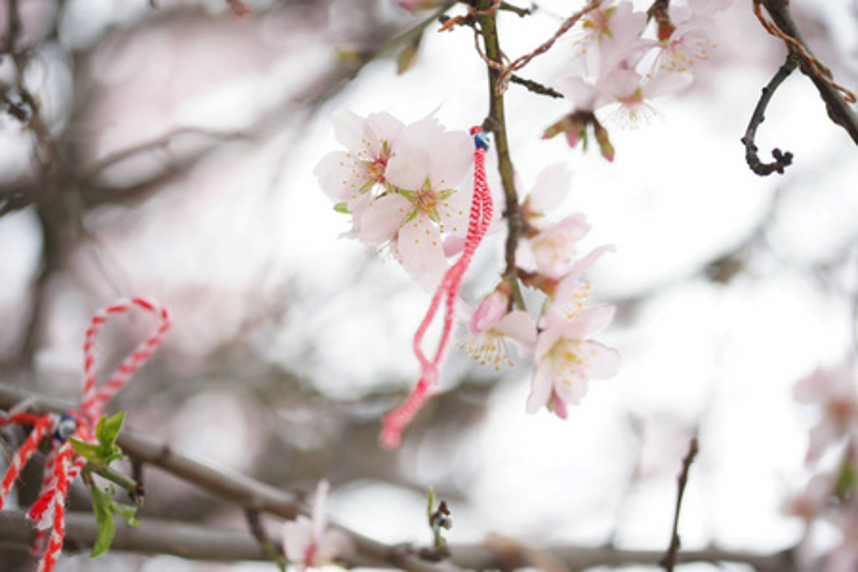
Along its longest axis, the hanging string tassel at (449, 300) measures eight centimetres.
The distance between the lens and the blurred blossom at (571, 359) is thirty-three centimetres.
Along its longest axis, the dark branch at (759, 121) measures three centimetres.
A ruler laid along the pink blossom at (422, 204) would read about four centimetres.
